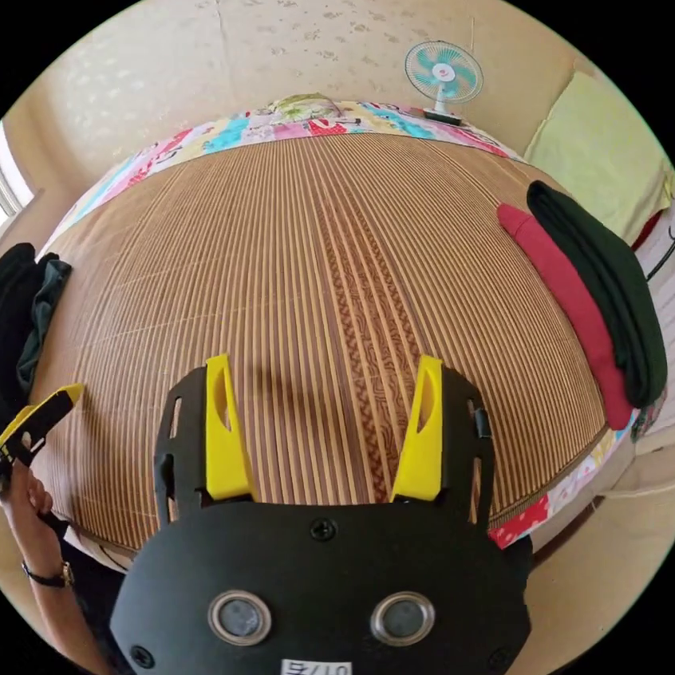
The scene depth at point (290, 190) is 33 centimeters.
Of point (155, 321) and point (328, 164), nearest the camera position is point (155, 321).
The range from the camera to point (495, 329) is 20 centimeters.
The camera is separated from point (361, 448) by 15 centimeters.
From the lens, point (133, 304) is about 22 centimeters away.
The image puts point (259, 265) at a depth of 24 centimeters.
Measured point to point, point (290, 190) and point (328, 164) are 13 centimeters apart.
